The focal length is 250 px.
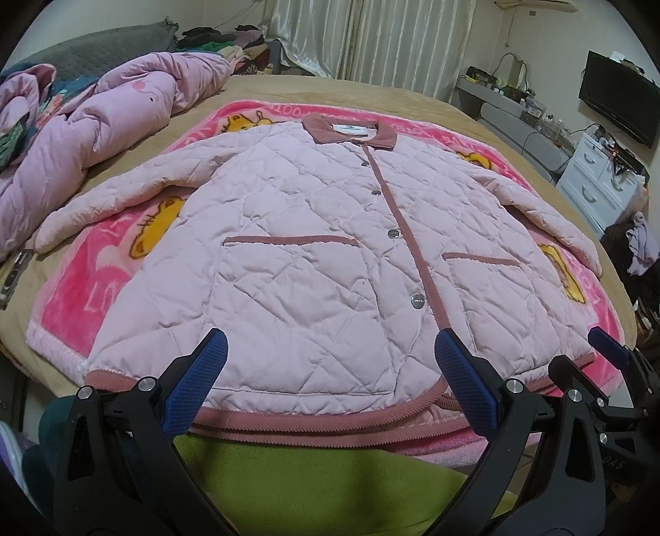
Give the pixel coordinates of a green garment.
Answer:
(314,487)

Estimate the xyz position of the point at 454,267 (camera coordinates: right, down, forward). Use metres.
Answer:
(0.145, 0.005, 0.272)

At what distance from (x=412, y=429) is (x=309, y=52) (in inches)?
115.10

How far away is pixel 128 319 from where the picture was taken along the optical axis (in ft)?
0.502

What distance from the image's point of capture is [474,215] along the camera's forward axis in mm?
368

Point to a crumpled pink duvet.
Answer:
(103,120)

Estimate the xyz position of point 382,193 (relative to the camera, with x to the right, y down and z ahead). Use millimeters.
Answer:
(81, -106, 376)

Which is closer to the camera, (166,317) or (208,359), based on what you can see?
(208,359)

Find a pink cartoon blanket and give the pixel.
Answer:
(107, 280)

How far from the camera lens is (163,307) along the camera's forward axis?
17.7 cm

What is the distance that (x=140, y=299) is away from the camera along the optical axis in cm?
17.3

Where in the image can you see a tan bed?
(413, 91)

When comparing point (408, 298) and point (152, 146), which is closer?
point (408, 298)

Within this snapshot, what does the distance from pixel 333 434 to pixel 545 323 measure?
0.275 meters

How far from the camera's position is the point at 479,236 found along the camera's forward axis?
1.094 feet

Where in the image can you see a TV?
(619,99)

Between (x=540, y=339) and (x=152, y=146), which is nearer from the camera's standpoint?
(x=540, y=339)

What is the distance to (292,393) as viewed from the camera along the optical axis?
0.155m

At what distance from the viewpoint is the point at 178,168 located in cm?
35.8

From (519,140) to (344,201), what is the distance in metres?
2.058

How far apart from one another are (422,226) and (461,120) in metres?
1.171

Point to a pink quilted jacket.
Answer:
(314, 248)

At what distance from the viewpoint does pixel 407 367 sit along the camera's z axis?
0.617 ft
